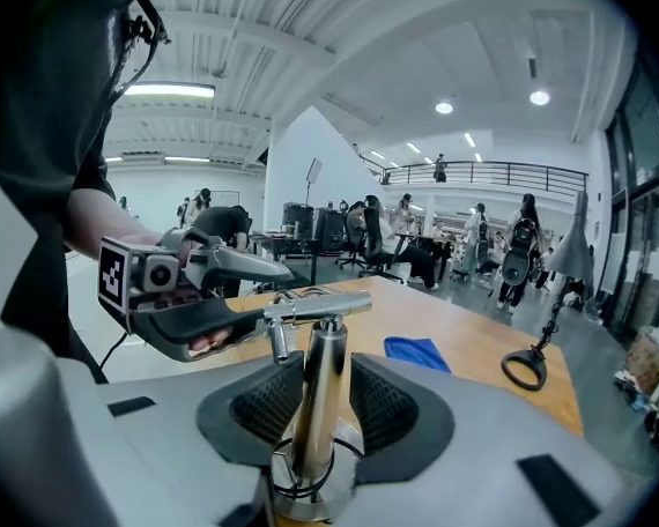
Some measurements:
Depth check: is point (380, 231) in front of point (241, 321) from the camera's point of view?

no

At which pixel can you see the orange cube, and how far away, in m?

not in view

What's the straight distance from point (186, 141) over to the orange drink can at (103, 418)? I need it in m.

not visible

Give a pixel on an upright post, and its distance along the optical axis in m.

(318, 385), 0.09 m

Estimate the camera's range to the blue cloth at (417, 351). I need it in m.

0.37 m

